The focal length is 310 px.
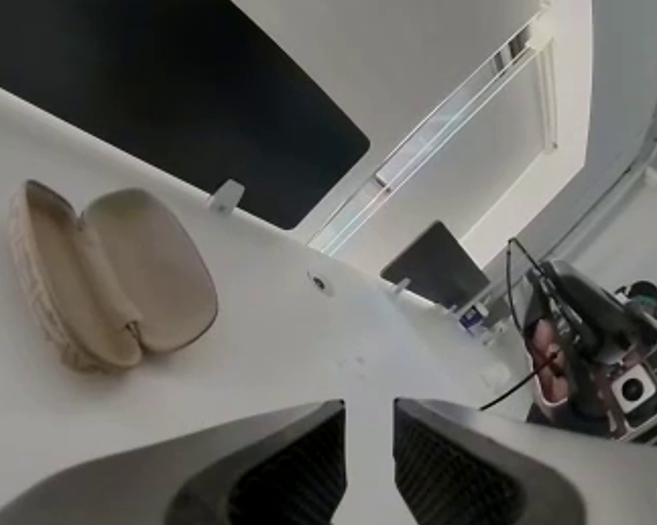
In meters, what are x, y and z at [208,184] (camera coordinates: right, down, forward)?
(-0.187, -0.119, 0.460)

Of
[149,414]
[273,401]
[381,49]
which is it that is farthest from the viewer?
[381,49]

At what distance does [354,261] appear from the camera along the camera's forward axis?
114.8 centimetres

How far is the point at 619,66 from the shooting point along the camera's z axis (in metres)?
0.759

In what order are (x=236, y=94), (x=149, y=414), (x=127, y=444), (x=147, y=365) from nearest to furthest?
(x=127, y=444), (x=149, y=414), (x=147, y=365), (x=236, y=94)

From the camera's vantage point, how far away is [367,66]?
60.8 cm

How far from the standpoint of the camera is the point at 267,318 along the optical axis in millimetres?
392

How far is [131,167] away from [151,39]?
16.9cm

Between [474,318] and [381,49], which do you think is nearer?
[381,49]

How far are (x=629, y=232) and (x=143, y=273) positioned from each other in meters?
3.246

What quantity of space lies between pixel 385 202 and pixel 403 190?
0.077m

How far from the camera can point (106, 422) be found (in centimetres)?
17.2

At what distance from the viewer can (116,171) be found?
1.177 feet

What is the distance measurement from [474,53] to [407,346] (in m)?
0.805

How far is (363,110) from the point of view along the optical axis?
2.262ft

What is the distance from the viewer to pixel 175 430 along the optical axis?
205mm

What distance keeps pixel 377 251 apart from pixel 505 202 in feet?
2.544

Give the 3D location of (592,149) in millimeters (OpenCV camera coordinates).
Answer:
(1295, -570, 1135)

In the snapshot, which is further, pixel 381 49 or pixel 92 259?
pixel 381 49

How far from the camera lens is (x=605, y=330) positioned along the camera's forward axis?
178 millimetres

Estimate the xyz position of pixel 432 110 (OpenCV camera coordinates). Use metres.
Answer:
(0.284, -0.433, 0.781)

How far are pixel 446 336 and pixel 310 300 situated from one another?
0.649m

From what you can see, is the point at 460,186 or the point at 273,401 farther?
the point at 460,186
